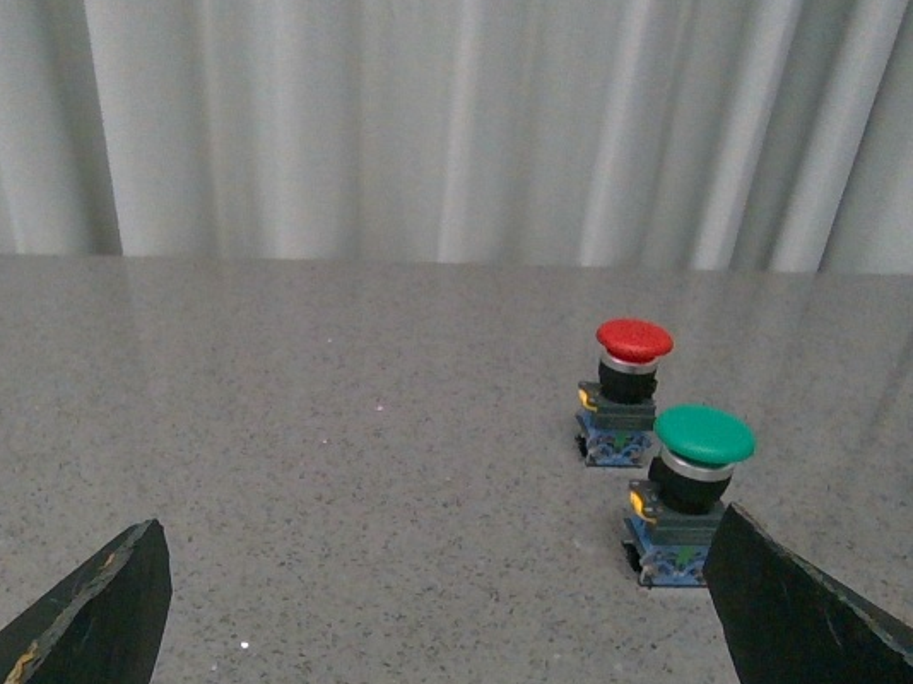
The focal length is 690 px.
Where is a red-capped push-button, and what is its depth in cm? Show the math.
Location: (633, 341)
Endpoints: (599, 341), (672, 341)
Size in pixels = 672 − 599 = 73 px
Physical size ≈ 3.7 cm
Depth = focal length × physical size / size in pixels = 690 × 3.7 / 73 = 35.0 cm
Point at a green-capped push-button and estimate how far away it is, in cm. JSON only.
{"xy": [705, 435], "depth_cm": 27.1}
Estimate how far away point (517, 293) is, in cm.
61.6
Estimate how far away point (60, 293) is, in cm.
59.6
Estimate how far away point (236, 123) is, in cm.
64.2
